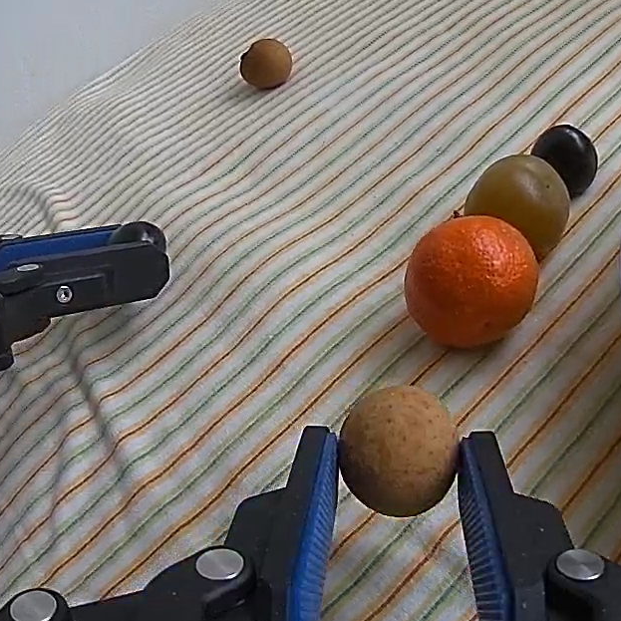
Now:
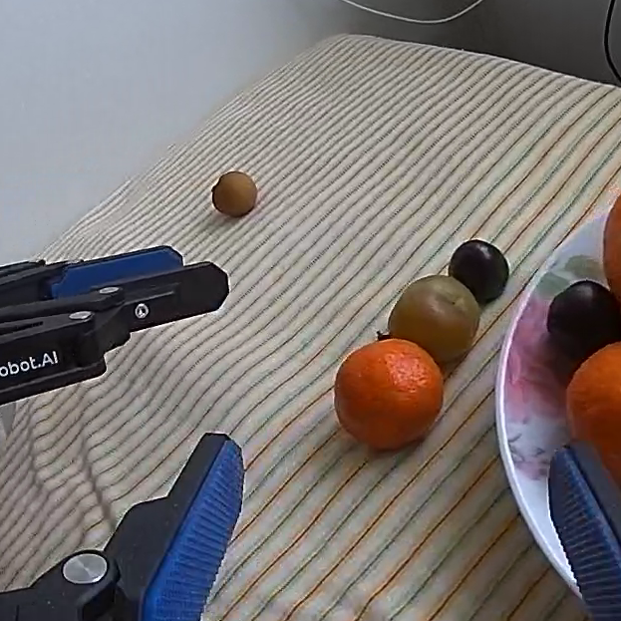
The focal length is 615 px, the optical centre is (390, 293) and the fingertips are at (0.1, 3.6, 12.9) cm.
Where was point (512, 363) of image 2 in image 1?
out of view
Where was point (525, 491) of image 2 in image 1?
out of view
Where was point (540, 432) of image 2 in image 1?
out of view
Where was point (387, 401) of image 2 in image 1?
[481, 285]
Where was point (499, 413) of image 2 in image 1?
out of view
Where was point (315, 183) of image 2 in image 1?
[361, 61]
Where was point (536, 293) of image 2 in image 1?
out of view
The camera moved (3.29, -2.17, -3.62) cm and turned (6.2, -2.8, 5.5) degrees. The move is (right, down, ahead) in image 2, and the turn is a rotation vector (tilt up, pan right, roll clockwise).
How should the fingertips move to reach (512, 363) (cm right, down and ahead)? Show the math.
Match in image 1: out of view, so can't triangulate
Depth ≈ 18.1 cm
Right of the camera = (x - centre x) × depth / focal length = (512 - 390) × 18.1 / 615 = 3.6 cm
Down from the camera = (y - centre y) × depth / focal length = (363 - 293) × 18.1 / 615 = 2.1 cm
Offset = (right, down, depth) - fingertips = (3.6, 2.1, 18.1) - (0.1, 3.6, 12.9) = (3.5, -1.5, 5.2) cm
If I closed now, would that point be between the fingertips? no
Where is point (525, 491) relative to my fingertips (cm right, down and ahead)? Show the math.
Match in image 1: out of view, so can't triangulate
Depth ≈ 15.1 cm
Right of the camera ≈ 3.5 cm
Down from the camera ≈ 5.2 cm
Offset = (right, down, depth) - fingertips = (3.5, 5.2, 15.1) - (0.1, 3.6, 12.9) = (3.4, 1.6, 2.2) cm
If I closed now, would that point be between the fingertips? no
